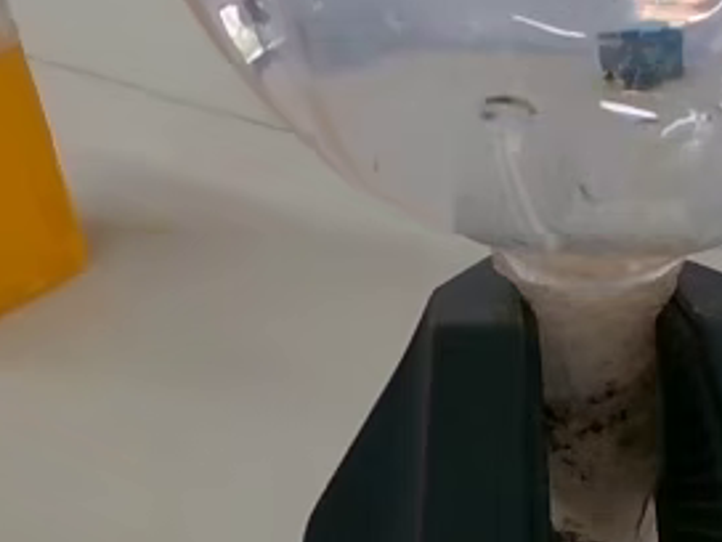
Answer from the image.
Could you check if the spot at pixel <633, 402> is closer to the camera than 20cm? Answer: yep
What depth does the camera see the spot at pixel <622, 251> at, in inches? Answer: roughly 3.1in
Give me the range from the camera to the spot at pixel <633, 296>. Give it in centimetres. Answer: roughly 7.8cm
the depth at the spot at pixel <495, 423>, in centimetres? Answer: roughly 6.7cm
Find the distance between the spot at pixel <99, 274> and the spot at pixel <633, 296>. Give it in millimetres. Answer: roughly 204mm
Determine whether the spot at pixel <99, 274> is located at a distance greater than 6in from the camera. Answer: yep
